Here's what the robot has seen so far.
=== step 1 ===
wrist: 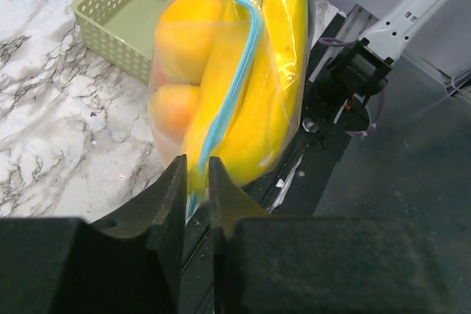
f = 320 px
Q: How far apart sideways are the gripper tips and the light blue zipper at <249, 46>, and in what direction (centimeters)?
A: 2.8 cm right
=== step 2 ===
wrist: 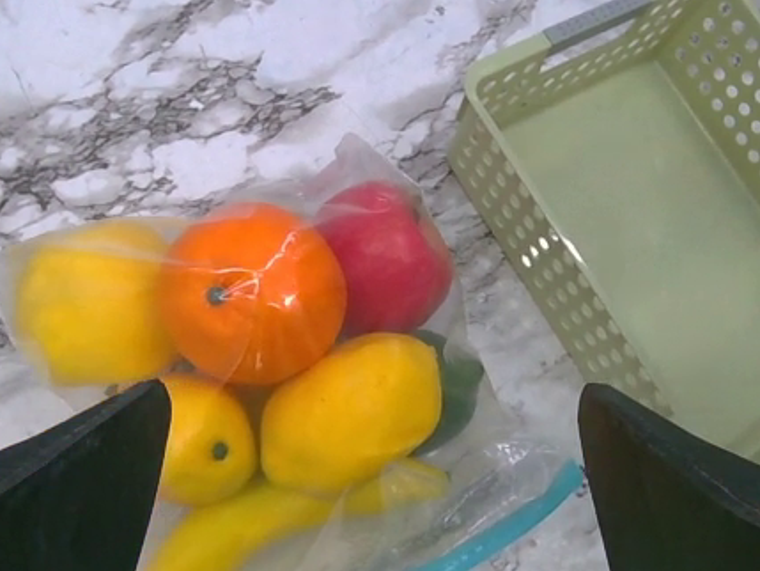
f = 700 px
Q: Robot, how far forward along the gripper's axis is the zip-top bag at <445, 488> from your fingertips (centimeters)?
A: roughly 9.0 cm
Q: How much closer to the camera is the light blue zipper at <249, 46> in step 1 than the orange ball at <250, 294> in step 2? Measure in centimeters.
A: 7.3 cm
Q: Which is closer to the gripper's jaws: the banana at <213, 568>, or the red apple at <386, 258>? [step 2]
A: the red apple
